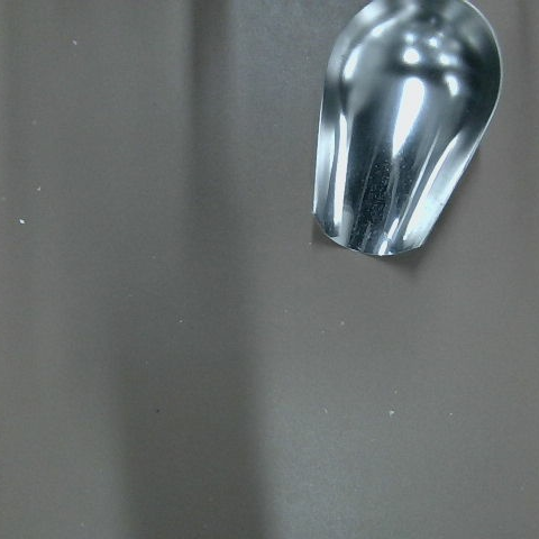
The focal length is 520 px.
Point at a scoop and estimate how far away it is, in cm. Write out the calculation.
Pixel: (412, 84)
Opposite edges: (321, 114), (481, 136)
Apparent size = √((481 − 321)² + (136 − 114)²) = 162 px
Real size ≈ 9.4 cm
Distance = focal length × real size / apparent size = 520 × 9.4 / 162 = 30.2 cm
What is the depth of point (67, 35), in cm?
33.3
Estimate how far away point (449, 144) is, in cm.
30.3
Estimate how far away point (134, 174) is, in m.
0.33
